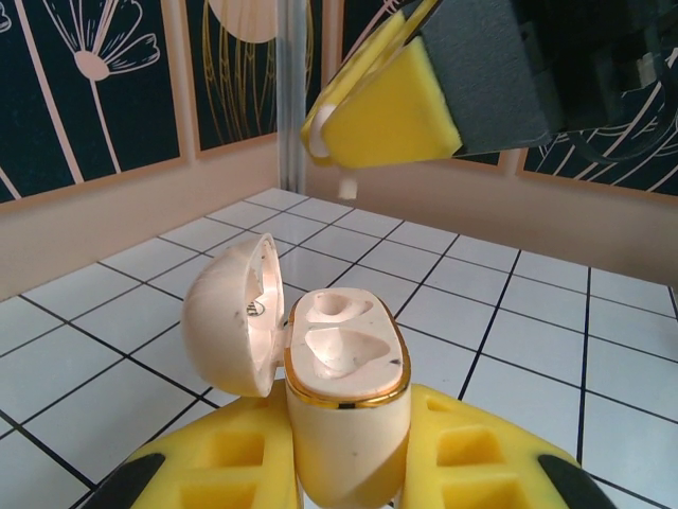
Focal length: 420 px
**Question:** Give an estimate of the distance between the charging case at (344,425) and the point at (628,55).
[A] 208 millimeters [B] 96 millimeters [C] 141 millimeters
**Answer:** [C] 141 millimeters

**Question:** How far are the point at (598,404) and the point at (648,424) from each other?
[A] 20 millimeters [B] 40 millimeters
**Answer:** [B] 40 millimeters

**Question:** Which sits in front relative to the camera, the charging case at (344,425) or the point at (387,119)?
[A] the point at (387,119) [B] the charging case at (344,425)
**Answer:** [B] the charging case at (344,425)

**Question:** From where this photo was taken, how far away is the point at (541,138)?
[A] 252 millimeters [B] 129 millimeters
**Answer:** [B] 129 millimeters

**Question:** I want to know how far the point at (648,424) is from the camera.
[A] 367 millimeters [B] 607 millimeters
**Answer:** [A] 367 millimeters

